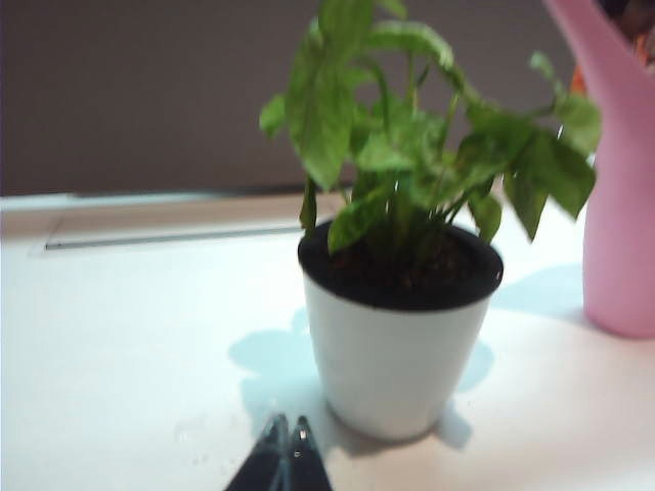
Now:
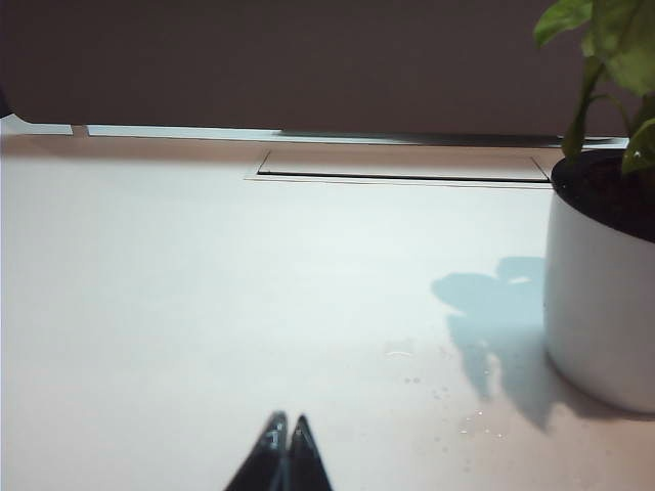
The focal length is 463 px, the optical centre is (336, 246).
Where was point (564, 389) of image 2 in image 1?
[341, 432]
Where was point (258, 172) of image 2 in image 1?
[47, 246]
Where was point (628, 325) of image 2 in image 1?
[368, 372]
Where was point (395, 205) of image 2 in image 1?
[199, 267]
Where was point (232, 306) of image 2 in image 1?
[1, 415]
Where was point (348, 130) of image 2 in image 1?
[152, 191]
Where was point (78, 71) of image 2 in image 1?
out of view
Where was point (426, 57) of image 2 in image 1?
[220, 120]
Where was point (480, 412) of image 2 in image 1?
hidden
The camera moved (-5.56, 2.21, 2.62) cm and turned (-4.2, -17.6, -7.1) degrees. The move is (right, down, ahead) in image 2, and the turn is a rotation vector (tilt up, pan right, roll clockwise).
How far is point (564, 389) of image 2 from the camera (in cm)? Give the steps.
In image 1: (341, 432)
Lens distortion: small
With the camera's turn undone = (341, 432) rotated by (4.2, 17.6, 7.1) degrees = (464, 409)
Parallax in x = 464 - 564 = -100 px
Pixels from centre = 464 - 336 = 128 px
Depth = (focal length * move right - pixels from centre * move ahead) / parallax = (463 * (-5.56) - 128 * 2.62) / (-100) = (-2574.28 - 335.36) / (-100) = -2909.64 / (-100) = 29.1 cm
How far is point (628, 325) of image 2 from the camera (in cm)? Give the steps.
In image 1: (368, 372)
Lens distortion: small
With the camera's turn undone = (368, 372) rotated by (4.2, 17.6, 7.1) degrees = (501, 355)
Parallax in x = 501 - 628 = -127 px
Pixels from centre = 501 - 336 = 165 px
Depth = (focal length * move right - pixels from centre * move ahead) / parallax = (463 * (-5.56) - 165 * 2.62) / (-127) = (-2574.28 - 432.3) / (-127) = -3006.58 / (-127) = 23.7 cm
